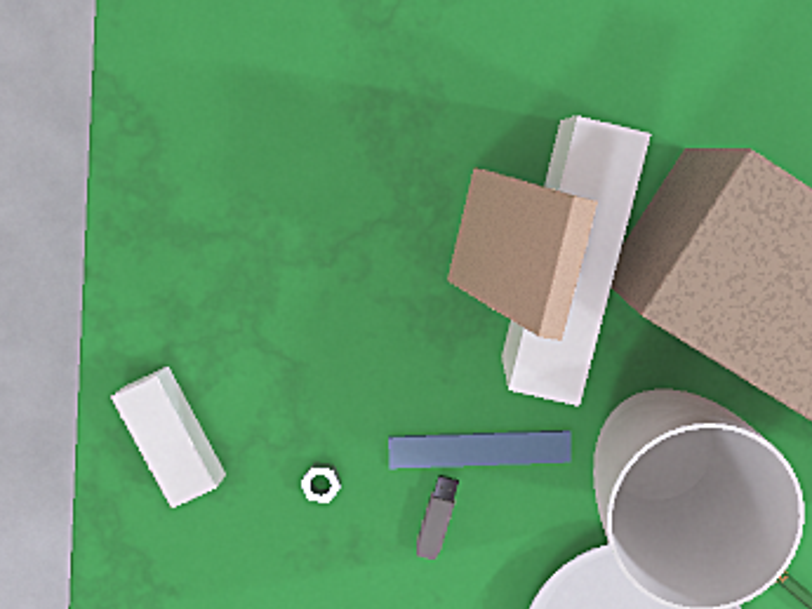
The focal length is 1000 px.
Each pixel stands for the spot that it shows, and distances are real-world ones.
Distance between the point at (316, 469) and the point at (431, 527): 73 mm
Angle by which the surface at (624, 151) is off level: 0°
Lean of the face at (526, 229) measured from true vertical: 20°
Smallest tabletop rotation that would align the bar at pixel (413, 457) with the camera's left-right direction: 2°
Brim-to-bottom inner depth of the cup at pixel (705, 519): 111 mm
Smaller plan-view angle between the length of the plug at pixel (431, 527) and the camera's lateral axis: 74°
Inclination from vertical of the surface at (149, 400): 89°
